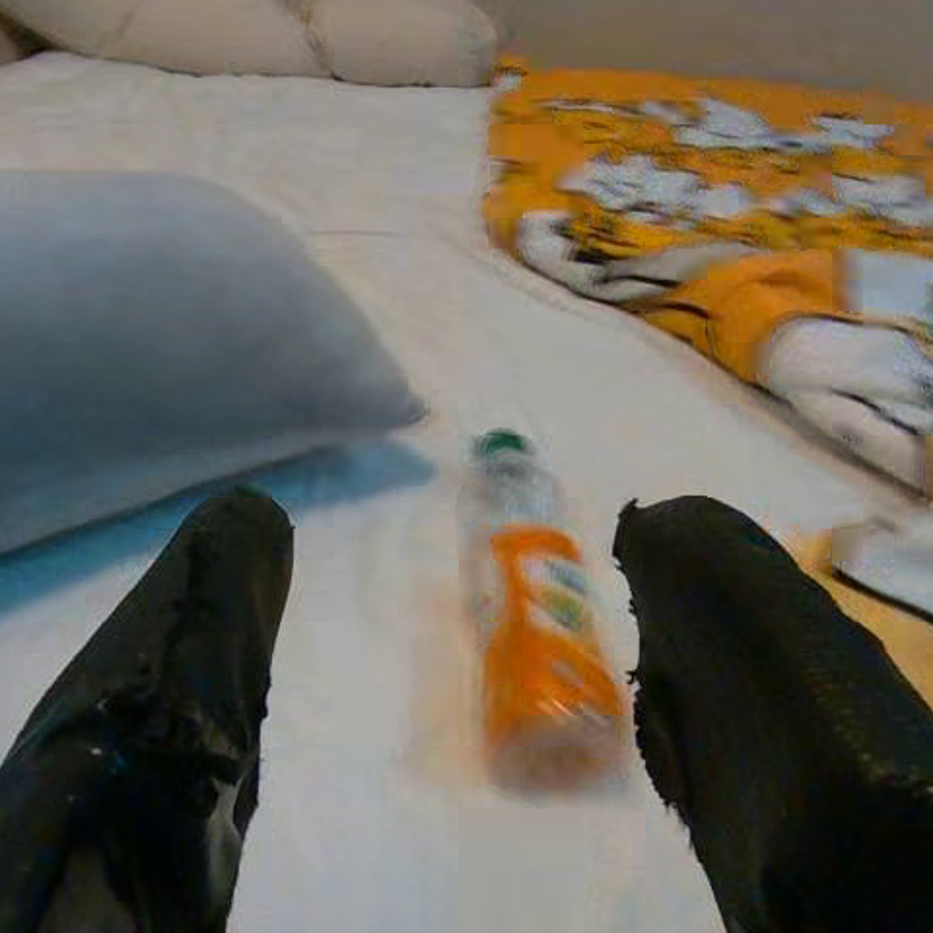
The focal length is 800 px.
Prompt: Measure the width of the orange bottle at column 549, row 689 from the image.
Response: The orange bottle at column 549, row 689: about 5.0 cm.

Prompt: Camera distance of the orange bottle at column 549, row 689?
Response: Its depth is about 28.8 cm.

